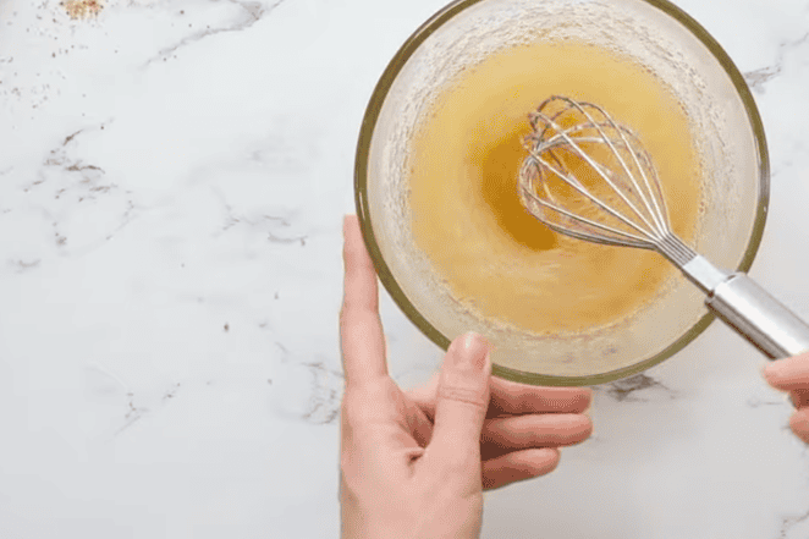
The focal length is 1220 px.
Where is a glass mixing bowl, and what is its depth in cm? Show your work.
Position in the image: (611, 31)
Endpoints: (356, 209), (758, 119)
Size in pixels = sqrt((758 - 356)**2 + (209 - 119)**2) = 412 px
True size ~ 17.2 cm
Distance = focal length * true size / size in pixels = 1220 * 17.2 / 412 = 50.9 cm
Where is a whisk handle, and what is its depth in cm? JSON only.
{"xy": [802, 339], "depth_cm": 41.0}
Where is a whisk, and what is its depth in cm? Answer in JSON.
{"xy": [633, 212], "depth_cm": 51.7}
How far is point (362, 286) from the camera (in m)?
0.496
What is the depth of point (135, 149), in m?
0.559
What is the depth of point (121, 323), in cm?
56.0
